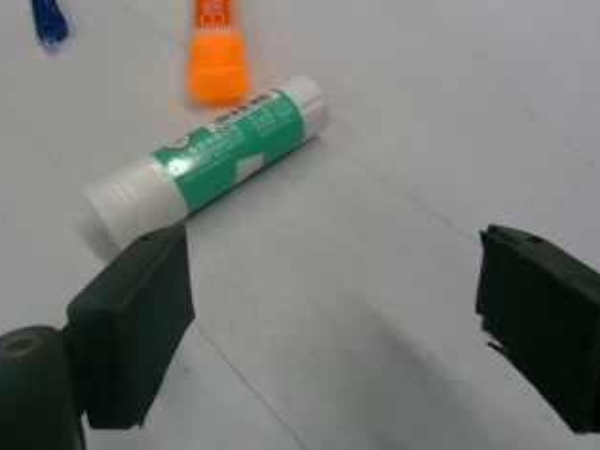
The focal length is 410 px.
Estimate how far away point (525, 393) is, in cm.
12.0
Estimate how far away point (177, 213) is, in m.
0.143
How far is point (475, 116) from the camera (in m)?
0.193
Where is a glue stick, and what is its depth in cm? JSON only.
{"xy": [145, 196], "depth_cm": 13.7}
